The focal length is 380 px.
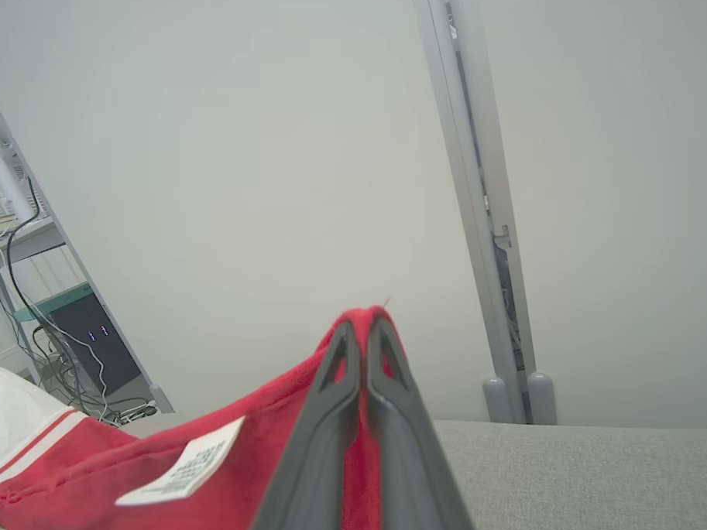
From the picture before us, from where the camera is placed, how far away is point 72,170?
905 mm

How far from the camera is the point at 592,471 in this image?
0.297 m

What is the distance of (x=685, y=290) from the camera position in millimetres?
489

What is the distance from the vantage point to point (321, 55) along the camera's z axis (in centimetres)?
57.5

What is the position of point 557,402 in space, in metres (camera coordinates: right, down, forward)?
(0.350, 0.236, 0.630)

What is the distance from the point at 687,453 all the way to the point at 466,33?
0.507m

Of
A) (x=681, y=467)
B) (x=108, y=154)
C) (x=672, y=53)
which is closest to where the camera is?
(x=681, y=467)

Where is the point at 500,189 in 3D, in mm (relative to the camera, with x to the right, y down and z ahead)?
(208, -107, 552)

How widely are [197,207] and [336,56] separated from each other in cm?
41.0

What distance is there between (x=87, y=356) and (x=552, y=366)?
197.8 centimetres

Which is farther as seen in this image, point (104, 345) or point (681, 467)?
point (104, 345)

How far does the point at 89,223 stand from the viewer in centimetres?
95.6

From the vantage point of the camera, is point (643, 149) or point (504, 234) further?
point (504, 234)

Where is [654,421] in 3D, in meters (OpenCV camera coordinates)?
(0.474, 0.245, 0.566)

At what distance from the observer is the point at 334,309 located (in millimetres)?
739

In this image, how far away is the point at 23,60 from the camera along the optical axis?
32.62 inches

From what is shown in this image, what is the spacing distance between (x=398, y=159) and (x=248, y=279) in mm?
407

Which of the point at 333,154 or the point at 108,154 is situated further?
the point at 108,154

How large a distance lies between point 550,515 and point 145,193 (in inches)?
35.09

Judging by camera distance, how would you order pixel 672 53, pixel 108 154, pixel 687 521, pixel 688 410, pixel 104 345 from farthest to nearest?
pixel 104 345
pixel 108 154
pixel 688 410
pixel 672 53
pixel 687 521

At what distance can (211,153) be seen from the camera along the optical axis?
726mm

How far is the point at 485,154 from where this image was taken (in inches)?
21.48

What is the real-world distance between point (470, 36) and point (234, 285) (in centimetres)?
61.8
